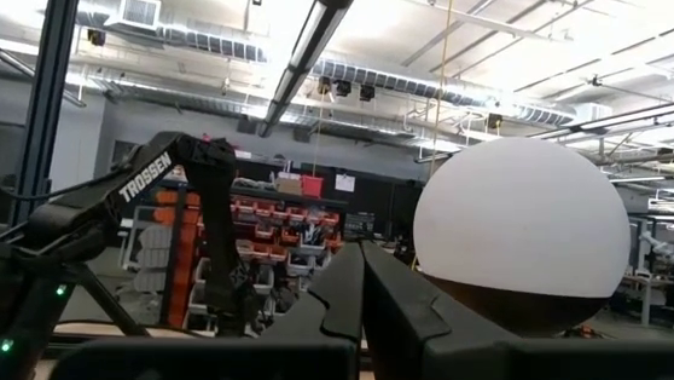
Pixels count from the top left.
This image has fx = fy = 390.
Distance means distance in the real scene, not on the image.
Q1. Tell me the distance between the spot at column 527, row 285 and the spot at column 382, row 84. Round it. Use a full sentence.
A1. The straight-line distance between the spot at column 527, row 285 and the spot at column 382, row 84 is 407 cm.

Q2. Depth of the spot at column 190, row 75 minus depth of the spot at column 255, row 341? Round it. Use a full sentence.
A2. The spot at column 190, row 75 sits deeper in the scene than the spot at column 255, row 341, by 444 cm.

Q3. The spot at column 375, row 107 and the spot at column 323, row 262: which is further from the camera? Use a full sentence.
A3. Between the spot at column 323, row 262 and the spot at column 375, row 107, the one that lies farther from the camera is the spot at column 375, row 107.

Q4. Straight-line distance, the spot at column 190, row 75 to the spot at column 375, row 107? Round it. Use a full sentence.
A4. The actual distance between the spot at column 190, row 75 and the spot at column 375, row 107 is close to 222 cm.

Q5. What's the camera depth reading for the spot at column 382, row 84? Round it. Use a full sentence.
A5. The camera sees the spot at column 382, row 84 at a depth of 420 cm.

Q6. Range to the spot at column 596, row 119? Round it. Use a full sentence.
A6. From the lens, the spot at column 596, row 119 is about 446 cm away.

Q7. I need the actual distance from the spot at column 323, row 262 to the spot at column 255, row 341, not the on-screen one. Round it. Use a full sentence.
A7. Measured in 3D, the distance from the spot at column 323, row 262 to the spot at column 255, row 341 is 230 cm.

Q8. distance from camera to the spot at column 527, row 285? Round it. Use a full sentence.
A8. From the lens, the spot at column 527, row 285 is about 33 cm away.

